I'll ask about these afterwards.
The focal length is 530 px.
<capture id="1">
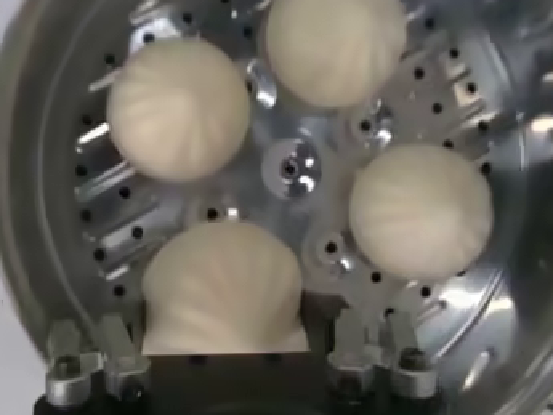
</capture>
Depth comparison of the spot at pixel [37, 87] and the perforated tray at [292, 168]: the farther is the perforated tray at [292, 168].
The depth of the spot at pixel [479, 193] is 28 centimeters.
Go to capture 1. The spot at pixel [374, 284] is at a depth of 31 centimeters.
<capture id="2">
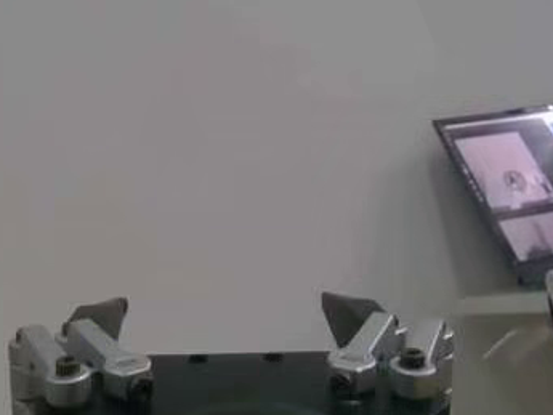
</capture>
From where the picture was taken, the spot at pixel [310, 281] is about 69 centimeters away.
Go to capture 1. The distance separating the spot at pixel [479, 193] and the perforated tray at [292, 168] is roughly 10 centimeters.
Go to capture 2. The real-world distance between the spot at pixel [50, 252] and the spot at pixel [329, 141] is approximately 39 centimeters.
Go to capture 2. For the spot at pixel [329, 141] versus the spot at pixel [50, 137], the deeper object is the spot at pixel [329, 141].
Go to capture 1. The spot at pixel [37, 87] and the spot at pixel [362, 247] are 19 centimeters apart.
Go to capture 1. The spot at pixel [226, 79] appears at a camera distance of 26 centimeters.
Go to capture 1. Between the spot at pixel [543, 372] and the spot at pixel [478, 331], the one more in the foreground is the spot at pixel [543, 372].
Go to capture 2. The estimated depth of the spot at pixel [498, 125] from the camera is 75 centimeters.
